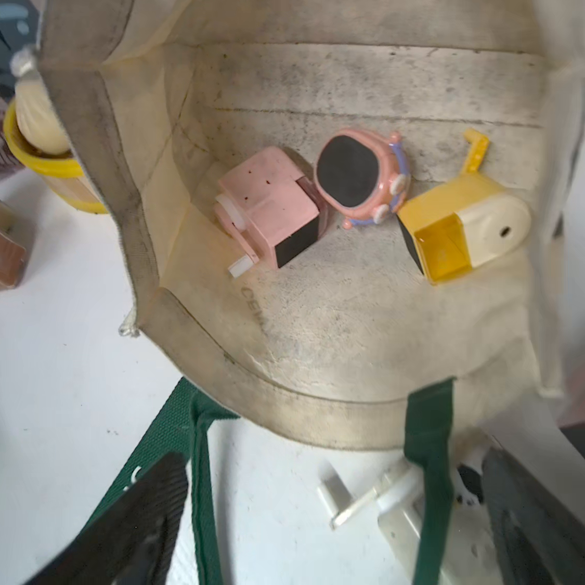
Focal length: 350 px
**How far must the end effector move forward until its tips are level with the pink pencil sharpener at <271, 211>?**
The pink pencil sharpener at <271, 211>: 20cm.

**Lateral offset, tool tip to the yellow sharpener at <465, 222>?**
9cm right, more or less.

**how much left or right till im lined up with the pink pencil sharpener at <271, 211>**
Something like 5cm left.

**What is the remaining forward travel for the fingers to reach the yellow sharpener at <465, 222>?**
Roughly 18cm.

